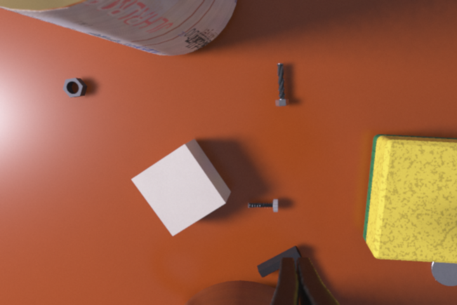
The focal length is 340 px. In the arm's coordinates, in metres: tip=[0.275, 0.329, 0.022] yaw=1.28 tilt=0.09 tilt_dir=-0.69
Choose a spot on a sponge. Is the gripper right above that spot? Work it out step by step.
Sponge: at (453, 201)
Going straight down, the gripper lands at: (288, 203)
Error right in the picture ≈ 0.081 m
Error up in the picture ≈ 0.010 m
Picture right, in the arm's axes = (cos(yaw), sin(yaw)) = (cos(1.28), sin(1.28)) = (0.287, 0.958)
Picture up, in the arm's axes = (-sin(yaw), cos(yaw)) = (-0.958, 0.287)
Move = error right · picture right + error up · picture up = 0.081 · (0.287, 0.958) + 0.010 · (-0.958, 0.287) = (0.014, 0.080) m
Goal = tip + move = (0.275, 0.329) + (0.014, 0.080) = (0.289, 0.409) m
Distance to move = √(0.014² + 0.080²) = 0.081 m
Lined up (within 0.02 m)? 0.081 ≥ 0.02, so no
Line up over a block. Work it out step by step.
Block: at (183, 187)
Going straight down, the gripper lands at: (288, 203)
Error right in the picture ≈ -0.056 m
Error up in the picture ≈ 0.015 m
Picture right, in the arm's axes = (cos(yaw), sin(yaw)) = (cos(1.28), sin(1.28)) = (0.287, 0.958)
Picture up, in the arm's axes = (-sin(yaw), cos(yaw)) = (-0.958, 0.287)
Move = error right · picture right + error up · picture up = -0.056 · (0.287, 0.958) + 0.015 · (-0.958, 0.287) = (-0.030, -0.049) m
Goal = tip + move = (0.275, 0.329) + (-0.030, -0.049) = (0.245, 0.280) m
Distance to move = √((-0.030)² + (-0.049)²) = 0.057 m
Already lined up (within 0.02 m)? 0.057 ≥ 0.02, so no
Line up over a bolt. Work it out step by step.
Bolt: at (264, 205)
Going straight down, the gripper lands at: (288, 203)
Error right in the picture ≈ -0.014 m
Error up in the picture ≈ 0.000 m
Picture right, in the arm's axes = (cos(yaw), sin(yaw)) = (cos(1.28), sin(1.28)) = (0.287, 0.958)
Picture up, in the arm's axes = (-sin(yaw), cos(yaw)) = (-0.958, 0.287)
Move = error right · picture right + error up · picture up = -0.014 · (0.287, 0.958) + 0.000 · (-0.958, 0.287) = (-0.004, -0.013) m
Goal = tip + move = (0.275, 0.329) + (-0.004, -0.013) = (0.271, 0.316) m
Distance to move = √((-0.004)² + (-0.013)²) = 0.014 m
Already lined up (within 0.02 m)? 0.014 < 0.02, so yes
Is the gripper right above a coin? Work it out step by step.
Coin: at (450, 272)
Going straight down, the gripper lands at: (288, 203)
Error right in the picture ≈ 0.095 m
Error up in the picture ≈ -0.042 m
Picture right, in the arm's axes = (cos(yaw), sin(yaw)) = (cos(1.28), sin(1.28)) = (0.287, 0.958)
Picture up, in the arm's axes = (-sin(yaw), cos(yaw)) = (-0.958, 0.287)
Move = error right · picture right + error up · picture up = 0.095 · (0.287, 0.958) + (-0.042) · (-0.958, 0.287) = (0.068, 0.079) m
Goal = tip + move = (0.275, 0.329) + (0.068, 0.079) = (0.343, 0.408) m
Distance to move = √(0.068² + 0.079²) = 0.104 m
Lined up (within 0.02 m)? 0.104 ≥ 0.02, so no
